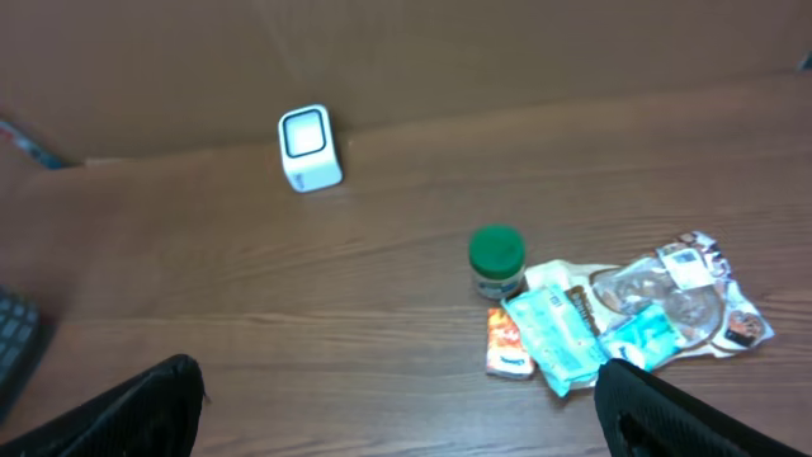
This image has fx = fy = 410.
If I add a logo on one half, which half keeps it off the packet at (664, 309), right or left?
=> left
Would pulling the packet at (664, 309) to the right bring it closer to the centre of the photo?
=> no
